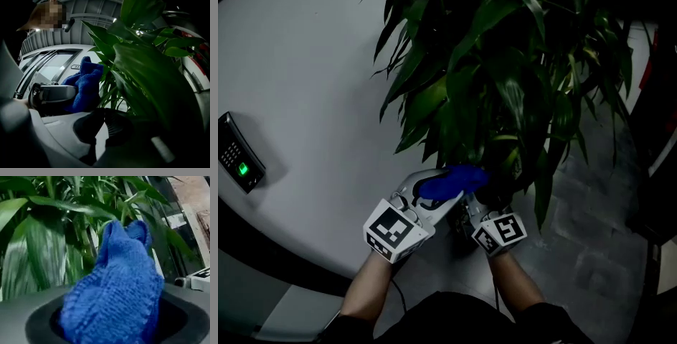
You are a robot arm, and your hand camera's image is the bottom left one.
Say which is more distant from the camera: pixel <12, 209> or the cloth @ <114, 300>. Pixel <12, 209>.
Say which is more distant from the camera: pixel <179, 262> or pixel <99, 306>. Pixel <179, 262>.
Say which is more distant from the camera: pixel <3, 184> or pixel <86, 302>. Pixel <3, 184>.
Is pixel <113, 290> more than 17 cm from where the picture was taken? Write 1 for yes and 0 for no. 0
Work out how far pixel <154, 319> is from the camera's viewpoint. 8.6 cm.
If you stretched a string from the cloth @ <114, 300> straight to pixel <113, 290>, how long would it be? 0.6 cm.
